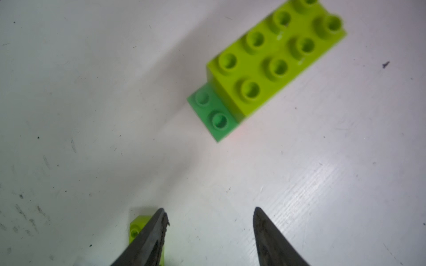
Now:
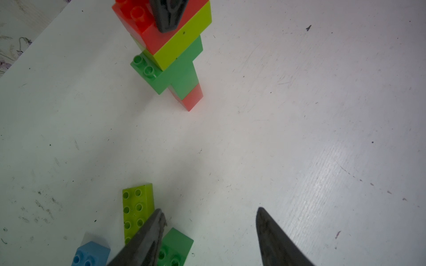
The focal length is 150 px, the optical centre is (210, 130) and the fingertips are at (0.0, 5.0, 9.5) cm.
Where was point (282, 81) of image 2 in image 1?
[340, 126]
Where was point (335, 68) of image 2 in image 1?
[405, 125]
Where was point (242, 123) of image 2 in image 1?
[283, 166]
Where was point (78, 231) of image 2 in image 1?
[69, 253]
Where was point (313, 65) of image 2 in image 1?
[380, 115]
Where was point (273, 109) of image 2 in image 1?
[322, 159]
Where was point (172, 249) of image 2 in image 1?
out of view
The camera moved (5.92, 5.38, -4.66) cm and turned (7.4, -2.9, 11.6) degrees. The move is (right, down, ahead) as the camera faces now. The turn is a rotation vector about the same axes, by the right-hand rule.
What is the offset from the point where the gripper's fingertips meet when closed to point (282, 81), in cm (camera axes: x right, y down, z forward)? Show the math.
In image 1: (340, 126)
Lens distortion: small
Corrected for the turn = (340, 126) rotated by (-7.4, 2.9, -11.6) degrees = (351, 118)
Shift in x = 351 - 282 = 69 px
Pixels from centre = 351 - 210 = 141 px
Depth = (focal length · move right - pixels from centre · move ahead) / shift = (150 · 5.92 - 141 · (-4.66)) / 69 = (888 - (-657.06)) / 69 = 1545.06 / 69 = 22.4 cm
Right of the camera ≈ 10.7 cm
Down from the camera ≈ -6.8 cm
Offset = (right, down, depth) - fingertips = (10.7, -6.8, 22.4) - (0.0, 5.0, 9.5) = (10.7, -11.8, 12.9) cm
Between the fingers? no
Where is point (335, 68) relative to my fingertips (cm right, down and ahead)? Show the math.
In image 1: (405, 125)
Lens distortion: small
Corrected for the turn = (405, 125) rotated by (-7.4, 2.9, -11.6) degrees = (420, 102)
Shift in x = 420 - 335 = 85 px
Pixels from centre = 420 - 210 = 210 px
Depth = (focal length · move right - pixels from centre · move ahead) / shift = (150 · 5.92 - 210 · (-4.66)) / 85 = (888 - (-978.6)) / 85 = 1866.6 / 85 = 22.0 cm
Right of the camera ≈ 18.3 cm
Down from the camera ≈ -8.6 cm
Offset = (right, down, depth) - fingertips = (18.3, -8.6, 22.0) - (0.0, 5.0, 9.5) = (18.3, -13.6, 12.5) cm
Between the fingers? no
